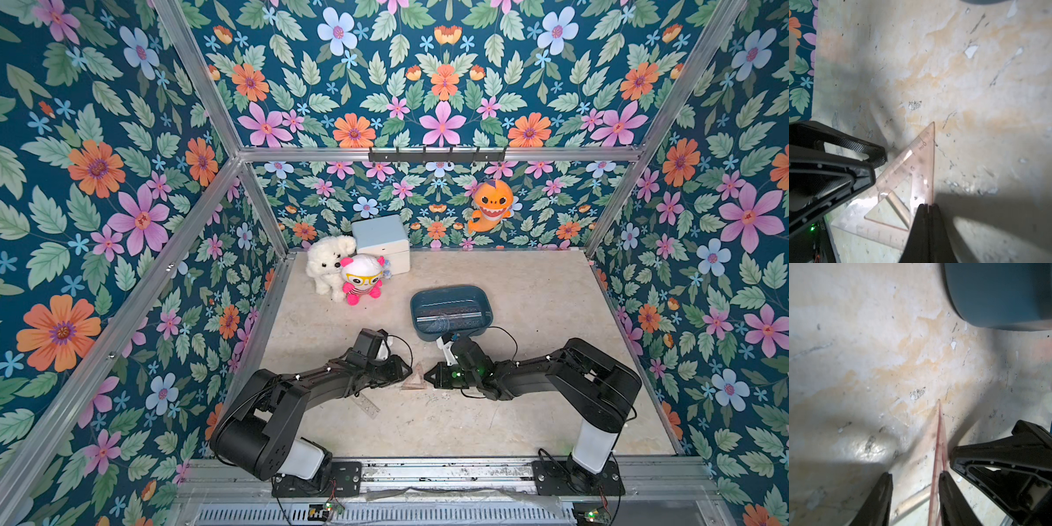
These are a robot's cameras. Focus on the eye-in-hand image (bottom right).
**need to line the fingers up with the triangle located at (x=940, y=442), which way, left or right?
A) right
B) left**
A

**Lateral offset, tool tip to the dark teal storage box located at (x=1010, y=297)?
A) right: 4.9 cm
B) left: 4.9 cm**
A

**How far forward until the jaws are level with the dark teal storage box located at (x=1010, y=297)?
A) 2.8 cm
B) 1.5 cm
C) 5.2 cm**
A

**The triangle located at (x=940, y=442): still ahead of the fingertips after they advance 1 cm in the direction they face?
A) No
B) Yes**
B

